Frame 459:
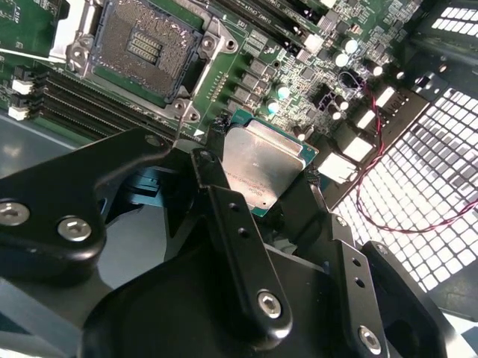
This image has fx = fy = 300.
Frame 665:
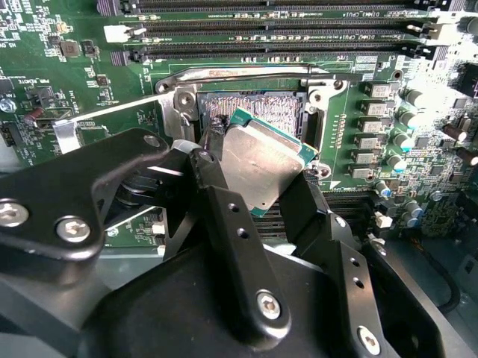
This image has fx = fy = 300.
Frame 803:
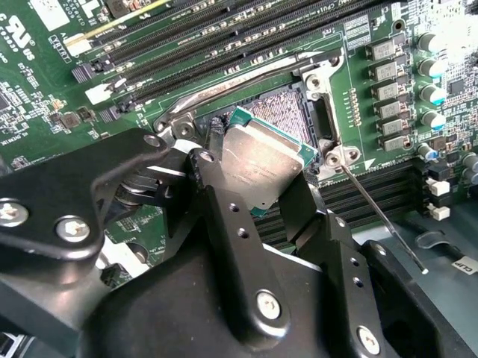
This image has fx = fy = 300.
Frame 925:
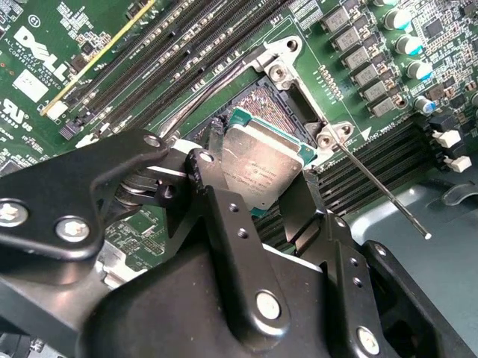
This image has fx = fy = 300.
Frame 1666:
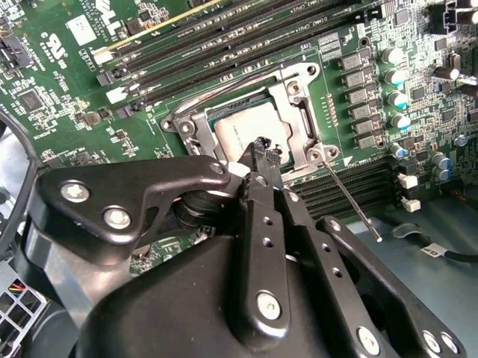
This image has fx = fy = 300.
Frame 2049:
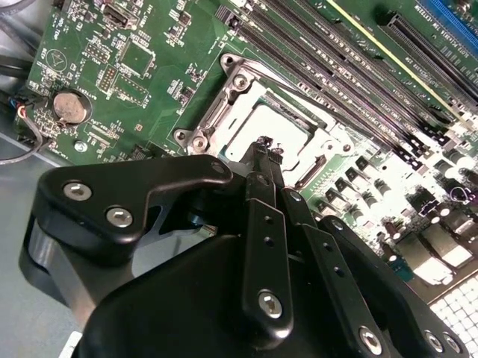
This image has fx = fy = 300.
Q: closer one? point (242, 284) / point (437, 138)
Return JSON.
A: {"estimate": "point (242, 284)"}
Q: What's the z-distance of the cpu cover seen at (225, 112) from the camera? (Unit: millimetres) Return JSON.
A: {"estimate_mm": 180}
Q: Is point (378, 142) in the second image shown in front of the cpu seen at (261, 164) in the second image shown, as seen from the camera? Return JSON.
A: {"estimate": false}
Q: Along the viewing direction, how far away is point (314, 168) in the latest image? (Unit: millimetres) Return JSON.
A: {"estimate_mm": 198}
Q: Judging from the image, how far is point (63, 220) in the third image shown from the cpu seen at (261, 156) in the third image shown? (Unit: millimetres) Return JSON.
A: {"estimate_mm": 92}
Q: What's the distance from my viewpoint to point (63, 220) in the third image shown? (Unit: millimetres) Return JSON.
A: {"estimate_mm": 62}
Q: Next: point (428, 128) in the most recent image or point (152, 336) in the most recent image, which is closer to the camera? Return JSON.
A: {"estimate": "point (152, 336) in the most recent image"}
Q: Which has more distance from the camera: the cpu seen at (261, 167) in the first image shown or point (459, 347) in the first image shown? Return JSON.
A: {"estimate": "cpu seen at (261, 167) in the first image shown"}
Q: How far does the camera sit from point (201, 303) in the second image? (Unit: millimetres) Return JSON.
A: {"estimate_mm": 64}
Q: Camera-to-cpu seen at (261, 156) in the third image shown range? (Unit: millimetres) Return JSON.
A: {"estimate_mm": 138}
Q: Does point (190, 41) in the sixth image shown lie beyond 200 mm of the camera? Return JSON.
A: {"estimate": false}
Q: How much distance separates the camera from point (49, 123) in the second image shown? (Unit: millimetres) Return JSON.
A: {"estimate_mm": 163}
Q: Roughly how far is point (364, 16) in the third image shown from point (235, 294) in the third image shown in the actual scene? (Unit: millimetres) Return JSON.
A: {"estimate_mm": 135}
